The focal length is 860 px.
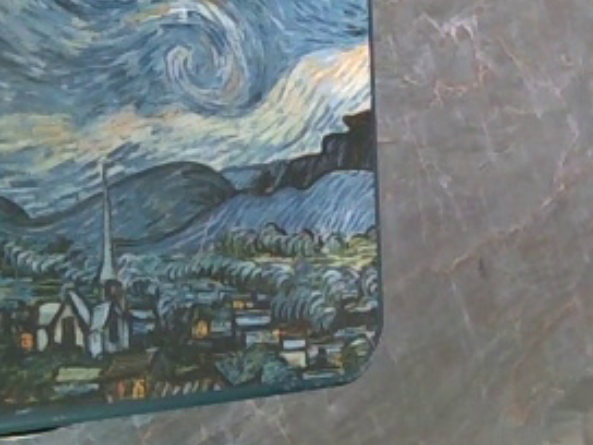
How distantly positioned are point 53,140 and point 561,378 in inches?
11.53

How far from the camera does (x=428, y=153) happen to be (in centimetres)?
33.7

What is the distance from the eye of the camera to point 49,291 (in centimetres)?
15.2

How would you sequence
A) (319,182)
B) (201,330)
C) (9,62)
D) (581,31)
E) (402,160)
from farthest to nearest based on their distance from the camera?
(581,31) → (402,160) → (319,182) → (201,330) → (9,62)

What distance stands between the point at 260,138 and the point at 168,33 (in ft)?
0.099

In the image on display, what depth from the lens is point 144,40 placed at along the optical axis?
0.550 ft

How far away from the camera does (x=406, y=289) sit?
322mm

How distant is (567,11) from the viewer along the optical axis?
0.416m

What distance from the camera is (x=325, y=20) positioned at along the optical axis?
0.201 m

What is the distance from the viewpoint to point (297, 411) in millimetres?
284

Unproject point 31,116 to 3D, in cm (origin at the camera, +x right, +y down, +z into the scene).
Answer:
(-4.7, -1.9, 15.2)

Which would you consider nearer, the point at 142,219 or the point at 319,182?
the point at 142,219

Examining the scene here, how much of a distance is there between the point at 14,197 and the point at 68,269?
1.6cm

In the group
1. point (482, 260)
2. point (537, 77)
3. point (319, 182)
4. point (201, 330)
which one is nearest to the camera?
point (201, 330)

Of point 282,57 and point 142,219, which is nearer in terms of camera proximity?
point 142,219

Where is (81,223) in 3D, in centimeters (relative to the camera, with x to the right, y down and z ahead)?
(-3.9, 0.0, 15.7)

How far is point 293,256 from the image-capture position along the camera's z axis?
18.9cm

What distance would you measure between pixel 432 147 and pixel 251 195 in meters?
0.170

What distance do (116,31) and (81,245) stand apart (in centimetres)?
4.2

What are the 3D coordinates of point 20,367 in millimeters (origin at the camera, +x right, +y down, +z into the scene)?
(-46, 24, 148)

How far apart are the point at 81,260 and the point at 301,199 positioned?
55 mm

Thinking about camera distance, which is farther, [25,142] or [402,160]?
[402,160]

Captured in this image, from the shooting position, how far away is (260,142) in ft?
0.607
